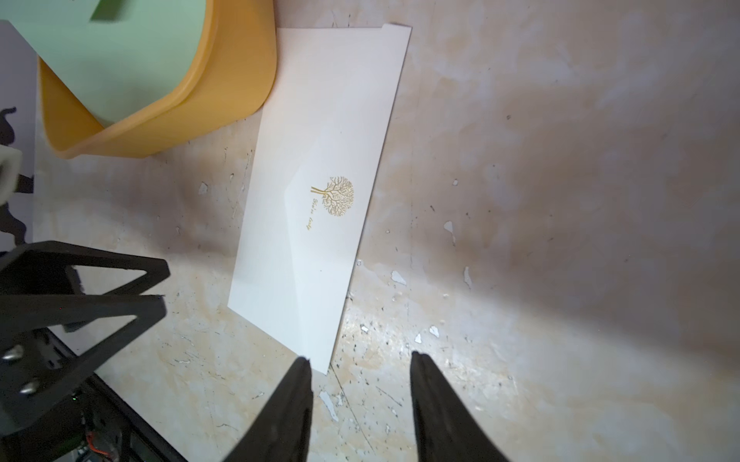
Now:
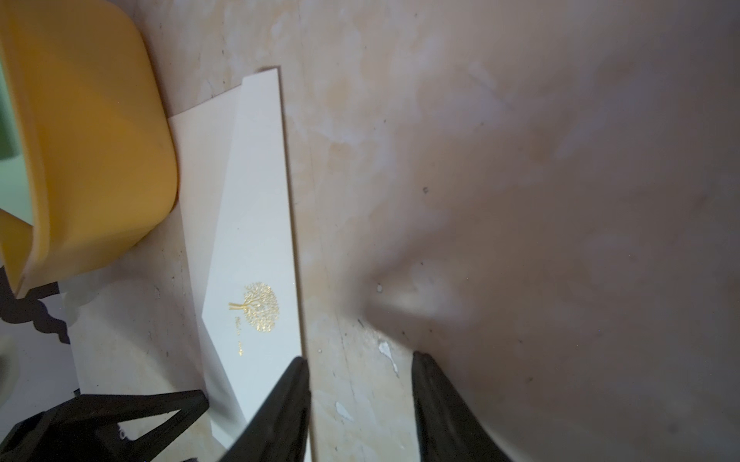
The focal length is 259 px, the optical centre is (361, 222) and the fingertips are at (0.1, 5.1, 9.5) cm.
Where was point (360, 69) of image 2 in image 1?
[479, 32]
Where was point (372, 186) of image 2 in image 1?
[467, 111]
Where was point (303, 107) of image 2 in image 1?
[424, 48]
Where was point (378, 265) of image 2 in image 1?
[459, 166]
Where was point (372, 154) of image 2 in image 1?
[473, 89]
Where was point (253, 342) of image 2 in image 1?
[323, 222]
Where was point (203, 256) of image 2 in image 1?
[291, 151]
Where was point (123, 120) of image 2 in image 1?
[256, 16]
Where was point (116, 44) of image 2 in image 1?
out of view
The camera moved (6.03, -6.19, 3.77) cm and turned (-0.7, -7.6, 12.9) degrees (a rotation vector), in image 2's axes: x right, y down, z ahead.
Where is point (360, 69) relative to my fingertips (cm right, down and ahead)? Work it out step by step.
In image 1: (479, 32)
Lens distortion: small
Without the rotation = (479, 32) rotated by (0.7, 7.6, -12.9) degrees = (474, -12)
Parallax in x = 474 - 360 = 114 px
Pixels from centre = 474 - 361 = 113 px
Depth = (focal length × move right - pixels from centre × move ahead) / parallax = (259 × 6.03 - 113 × 3.77) / 114 = (1561.77 - 426.01) / 114 = 1135.76 / 114 = 10.0 cm
Right of the camera ≈ 0.0 cm
Down from the camera ≈ -5.4 cm
From the fingertips = (right, down, depth) - fingertips = (0.0, -5.4, 10.0) - (0.1, 5.1, 9.5) = (-0.1, -10.5, 0.5) cm
If I closed now, would that point be between the fingertips? no
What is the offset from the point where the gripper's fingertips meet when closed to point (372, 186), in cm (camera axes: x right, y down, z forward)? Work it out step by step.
In image 1: (467, 111)
Lens distortion: small
Without the rotation = (467, 111) rotated by (0.7, 7.6, -12.9) degrees = (480, 74)
Parallax in y = 74 - 186 = -112 px
Pixels from centre = 74 - 222 = -148 px
Depth = (focal length × move down - pixels from centre × move ahead) / parallax = (259 × (-6.19) - (-148) × 3.77) / (-112) = (-1603.21 - (-557.96)) / (-112) = -1045.25 / (-112) = 9.3 cm
Right of the camera = (x - centre x) × depth / focal length = (372 - 361) × 9.3 / 259 = 0.4 cm
Down from the camera = (y - centre y) × depth / focal length = (186 - 222) × 9.3 / 259 = -1.3 cm
From the fingertips = (right, down, depth) - fingertips = (0.4, -1.3, 9.3) - (0.1, 5.1, 9.5) = (0.3, -6.4, -0.2) cm
If I closed now, would that point be between the fingertips? no
